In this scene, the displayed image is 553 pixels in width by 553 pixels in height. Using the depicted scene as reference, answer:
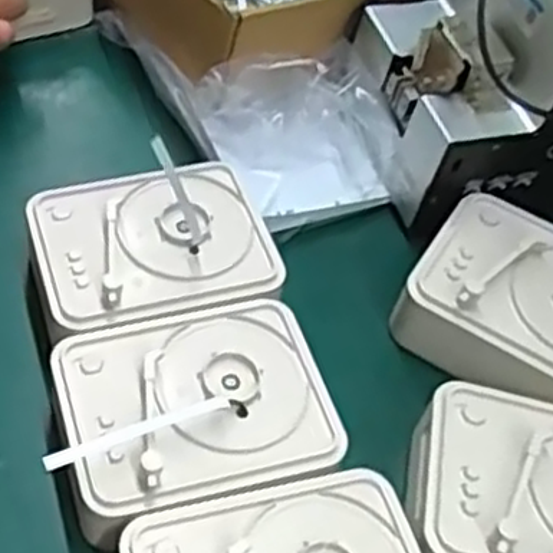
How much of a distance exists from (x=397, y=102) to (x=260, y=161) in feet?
0.287

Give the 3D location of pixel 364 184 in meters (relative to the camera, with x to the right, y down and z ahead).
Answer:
(0.053, -0.057, 0.580)

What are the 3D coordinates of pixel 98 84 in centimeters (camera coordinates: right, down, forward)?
(-12.4, -13.4, 63.1)

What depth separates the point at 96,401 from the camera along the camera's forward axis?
1.416 feet

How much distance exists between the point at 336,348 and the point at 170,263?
10.6cm

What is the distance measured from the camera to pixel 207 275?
1.603 feet

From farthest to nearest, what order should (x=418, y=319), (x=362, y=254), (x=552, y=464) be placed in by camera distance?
(x=362, y=254) > (x=418, y=319) > (x=552, y=464)

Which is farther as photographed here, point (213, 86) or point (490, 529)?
point (213, 86)

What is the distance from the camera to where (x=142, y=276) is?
0.481m

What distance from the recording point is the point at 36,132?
1.959 feet

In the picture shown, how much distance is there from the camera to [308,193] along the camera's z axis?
0.559 metres

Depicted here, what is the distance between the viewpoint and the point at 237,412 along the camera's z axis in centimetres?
44.0

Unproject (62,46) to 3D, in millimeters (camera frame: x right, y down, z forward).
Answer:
(-154, -167, 652)

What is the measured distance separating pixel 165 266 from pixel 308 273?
0.099 meters

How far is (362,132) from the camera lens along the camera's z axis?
1.880ft

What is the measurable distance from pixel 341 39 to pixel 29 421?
1.009 feet

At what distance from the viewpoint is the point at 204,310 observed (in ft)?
1.556

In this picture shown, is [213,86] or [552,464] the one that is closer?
[552,464]

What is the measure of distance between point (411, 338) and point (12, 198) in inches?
9.68

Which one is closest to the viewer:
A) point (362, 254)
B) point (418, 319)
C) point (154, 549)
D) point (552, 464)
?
point (154, 549)

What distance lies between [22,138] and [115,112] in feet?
0.214

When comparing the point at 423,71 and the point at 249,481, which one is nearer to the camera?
the point at 249,481

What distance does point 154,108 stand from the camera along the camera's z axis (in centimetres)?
61.2
